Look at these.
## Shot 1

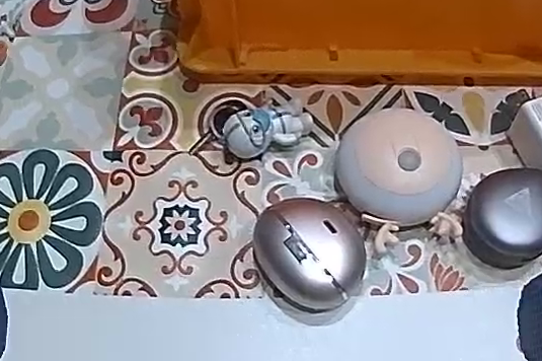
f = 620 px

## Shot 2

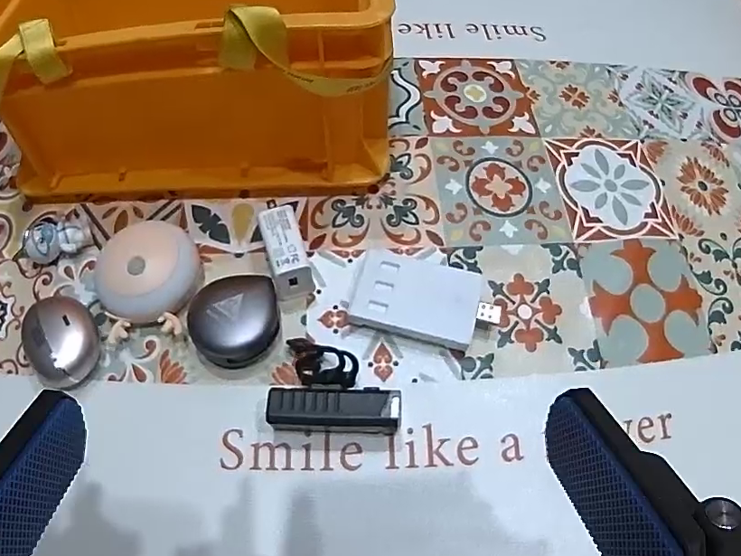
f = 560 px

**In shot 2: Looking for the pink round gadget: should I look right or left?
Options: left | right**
left

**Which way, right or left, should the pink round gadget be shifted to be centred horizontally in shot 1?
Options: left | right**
left

